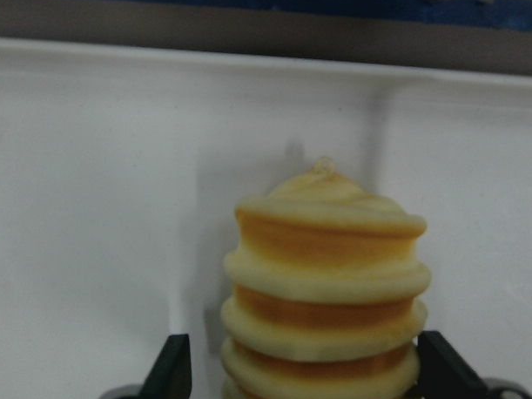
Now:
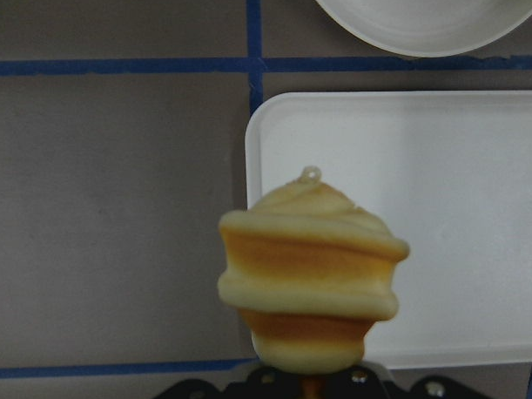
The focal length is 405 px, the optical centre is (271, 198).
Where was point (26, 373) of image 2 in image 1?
out of view
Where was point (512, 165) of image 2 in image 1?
[476, 237]
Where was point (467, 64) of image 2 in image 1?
[393, 6]
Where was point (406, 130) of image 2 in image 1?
[250, 143]
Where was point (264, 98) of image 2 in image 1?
out of view
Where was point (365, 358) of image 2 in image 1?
out of view
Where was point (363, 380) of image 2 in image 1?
on the gripper
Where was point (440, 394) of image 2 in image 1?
on the gripper
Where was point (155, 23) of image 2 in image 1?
out of view
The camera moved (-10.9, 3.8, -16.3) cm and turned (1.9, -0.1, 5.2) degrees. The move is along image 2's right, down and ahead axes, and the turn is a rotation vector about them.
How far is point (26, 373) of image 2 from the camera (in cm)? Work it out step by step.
Same point in image 1: out of view, so can't triangulate
Depth: about 33.2 cm
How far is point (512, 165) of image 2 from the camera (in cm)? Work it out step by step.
Same point in image 1: (476, 237)
Lens distortion: small
With the camera's turn undone = (476, 237) rotated by (-1.9, 0.1, -5.2) degrees = (481, 232)
Disparity in y = 232 - 165 = 67 px
Pixels from centre = 232 - 198 = 34 px
Depth = (focal length * move down - pixels from centre * move ahead) / disparity = (405 * 3.8 - 34 * (-16.3)) / 67 = (1539 - (-554.2)) / 67 = 2093.2 / 67 = 31.2 cm
